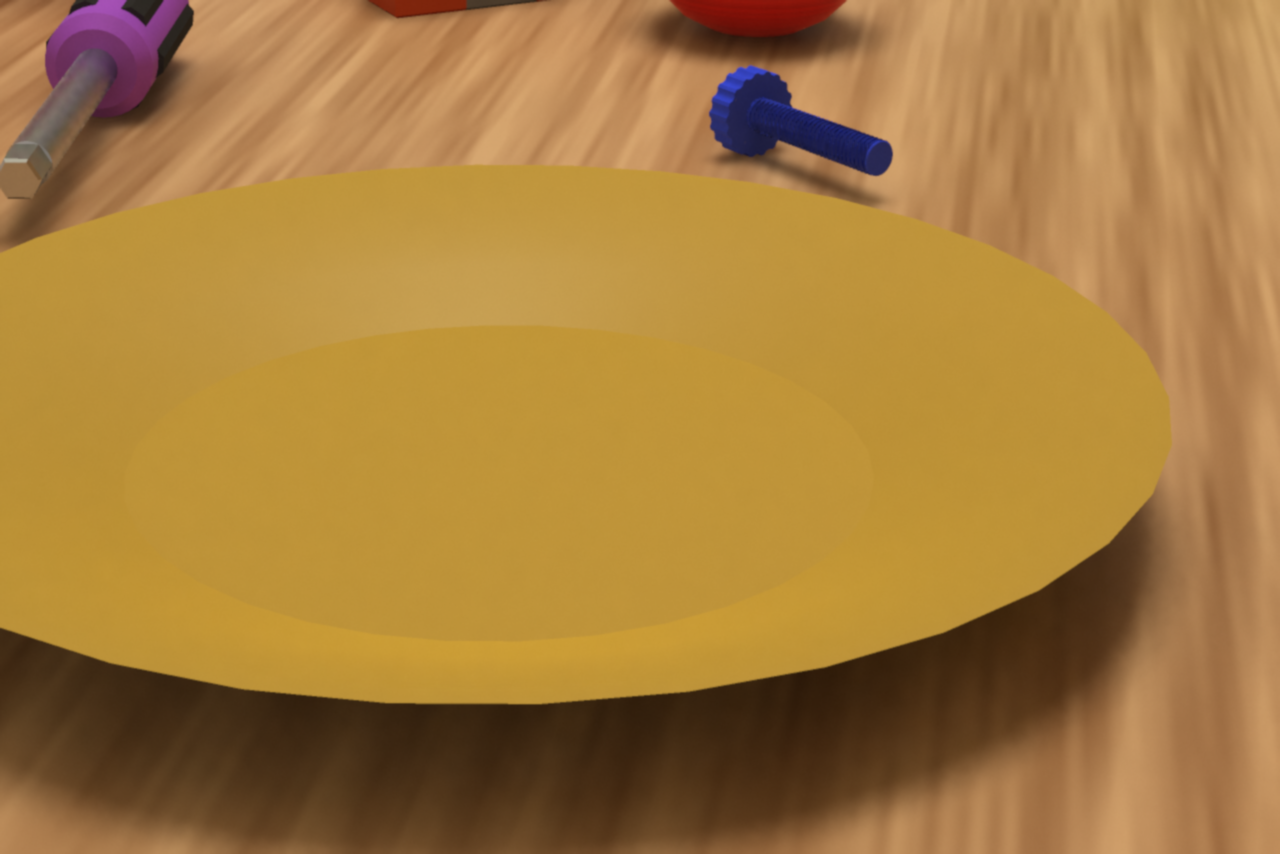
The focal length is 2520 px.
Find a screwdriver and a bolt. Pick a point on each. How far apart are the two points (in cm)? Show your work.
Screwdriver: at (92, 75), depth ≈ 55.0 cm
Bolt: at (771, 119), depth ≈ 54.6 cm
Difference in the image plane ≈ 14.8 cm
Depth difference = 55.0 - 54.6 = 0.4 cm
Straight-line distance = √(difference in the image plane² + depth difference²) = √(14.8² + 0.4²) = 14.8 cm
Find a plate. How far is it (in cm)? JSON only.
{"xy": [543, 433], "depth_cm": 41.0}
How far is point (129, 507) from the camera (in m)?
0.383
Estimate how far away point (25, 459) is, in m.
0.385
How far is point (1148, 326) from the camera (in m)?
0.467
